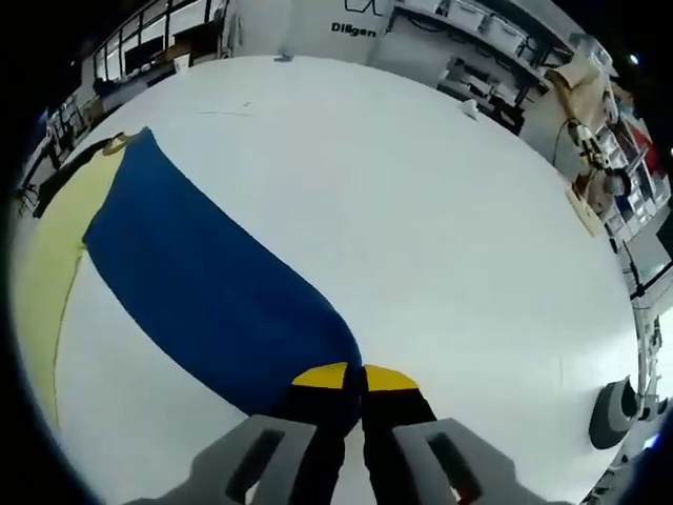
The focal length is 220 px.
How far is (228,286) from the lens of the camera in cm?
12.4

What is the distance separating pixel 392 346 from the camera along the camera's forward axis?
13.3cm

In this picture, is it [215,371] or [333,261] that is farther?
[333,261]

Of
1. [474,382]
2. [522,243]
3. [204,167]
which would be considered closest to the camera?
[474,382]

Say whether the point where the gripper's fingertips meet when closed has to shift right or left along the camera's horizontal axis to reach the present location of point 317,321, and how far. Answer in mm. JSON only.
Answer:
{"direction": "left", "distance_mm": 30}

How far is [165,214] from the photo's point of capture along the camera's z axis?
134 mm

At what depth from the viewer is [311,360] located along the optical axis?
0.12 m

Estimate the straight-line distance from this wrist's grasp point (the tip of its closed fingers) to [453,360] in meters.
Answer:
0.07

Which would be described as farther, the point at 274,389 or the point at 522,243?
the point at 522,243

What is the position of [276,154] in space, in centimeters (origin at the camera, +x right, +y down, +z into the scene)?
(-7.6, -11.5, 20.4)

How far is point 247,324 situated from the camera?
0.12m

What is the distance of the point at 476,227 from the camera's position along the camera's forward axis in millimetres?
209

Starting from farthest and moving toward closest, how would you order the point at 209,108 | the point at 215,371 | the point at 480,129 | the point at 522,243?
the point at 480,129 > the point at 209,108 > the point at 522,243 > the point at 215,371

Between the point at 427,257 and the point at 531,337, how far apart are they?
14.2cm

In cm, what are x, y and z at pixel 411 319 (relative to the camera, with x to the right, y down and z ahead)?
(4.3, 3.8, 14.5)

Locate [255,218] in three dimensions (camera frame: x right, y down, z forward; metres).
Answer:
(-0.073, -0.035, 0.160)

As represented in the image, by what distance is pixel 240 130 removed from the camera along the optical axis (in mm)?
219

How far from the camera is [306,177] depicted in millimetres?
193

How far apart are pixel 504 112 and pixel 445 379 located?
7.105ft

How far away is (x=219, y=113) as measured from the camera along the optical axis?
242 mm

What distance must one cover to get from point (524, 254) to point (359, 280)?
218 mm

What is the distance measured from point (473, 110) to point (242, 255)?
69.8 centimetres

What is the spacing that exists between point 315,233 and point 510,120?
6.999 feet

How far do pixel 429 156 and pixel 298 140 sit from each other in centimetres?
17.3

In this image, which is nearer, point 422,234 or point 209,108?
point 422,234

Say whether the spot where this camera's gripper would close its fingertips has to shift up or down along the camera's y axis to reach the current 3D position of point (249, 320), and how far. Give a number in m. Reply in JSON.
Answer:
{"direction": "up", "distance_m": 0.022}

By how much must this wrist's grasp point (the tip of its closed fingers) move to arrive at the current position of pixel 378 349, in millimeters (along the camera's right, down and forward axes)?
(7, -2, 3)
